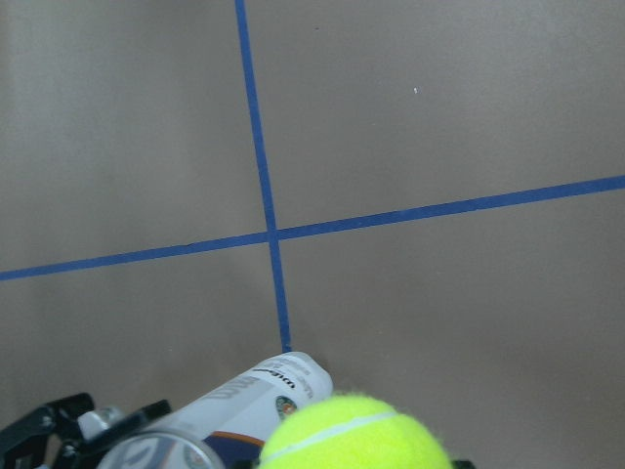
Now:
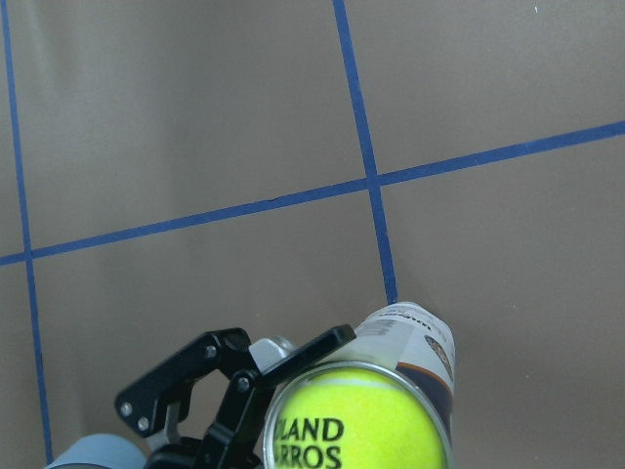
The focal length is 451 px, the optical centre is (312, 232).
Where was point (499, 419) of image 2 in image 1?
hidden
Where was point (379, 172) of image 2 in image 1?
[278, 227]
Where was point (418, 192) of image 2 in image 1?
[310, 248]
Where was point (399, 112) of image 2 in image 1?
[297, 175]
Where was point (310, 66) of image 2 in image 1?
[222, 126]
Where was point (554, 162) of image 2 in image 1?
[423, 230]
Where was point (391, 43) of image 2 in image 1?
[292, 111]
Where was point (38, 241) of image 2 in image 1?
out of view
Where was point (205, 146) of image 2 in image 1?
[129, 191]
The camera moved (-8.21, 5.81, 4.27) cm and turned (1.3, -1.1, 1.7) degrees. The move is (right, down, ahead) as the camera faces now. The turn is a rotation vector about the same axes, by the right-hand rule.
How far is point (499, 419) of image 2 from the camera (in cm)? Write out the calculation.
In image 1: hidden, so can't triangulate
Depth by eye ~ 35.5 cm
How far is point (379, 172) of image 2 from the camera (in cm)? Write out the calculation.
In image 1: (278, 227)
Lens distortion: small
Corrected for the turn = (278, 227) rotated by (-1.3, 1.1, -1.7) degrees = (287, 238)
Disparity in x = 287 - 379 = -92 px
Pixels from centre = 287 - 312 = -25 px
Depth = (focal length * move right - pixels from centre * move ahead) / disparity = (451 * (-8.21) - (-25) * 4.27) / (-92) = (-3702.71 - (-106.75)) / (-92) = -3595.96 / (-92) = 39.1 cm
